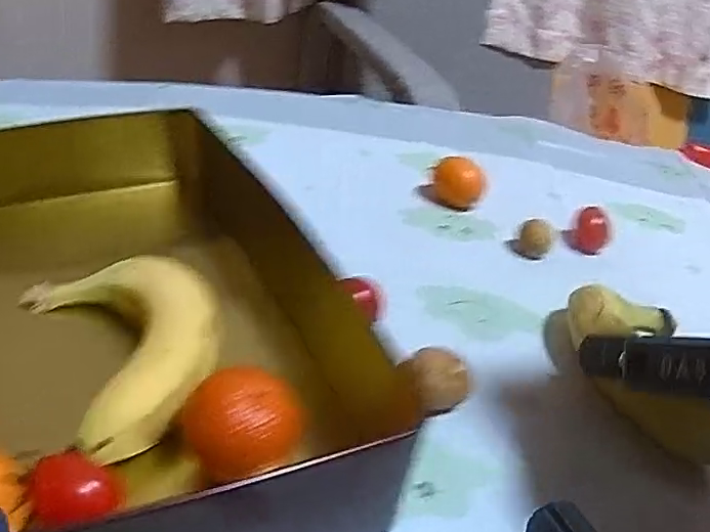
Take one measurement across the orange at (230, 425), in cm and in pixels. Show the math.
True size ≈ 3.9 cm
Opposite edges: (189, 446), (296, 393)
Size in the image = √((296 - 189)² + (446 - 393)²) = 119 px
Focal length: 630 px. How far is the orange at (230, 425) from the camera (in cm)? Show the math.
Depth = focal length × true size / size in the image = 630 × 3.9 / 119 = 20.6 cm
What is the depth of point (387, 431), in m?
0.20
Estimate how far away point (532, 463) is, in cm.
23.2
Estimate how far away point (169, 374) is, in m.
0.23
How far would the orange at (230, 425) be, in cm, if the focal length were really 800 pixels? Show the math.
Depth = focal length × true size / size in the image = 800 × 3.9 / 119 = 26.2 cm
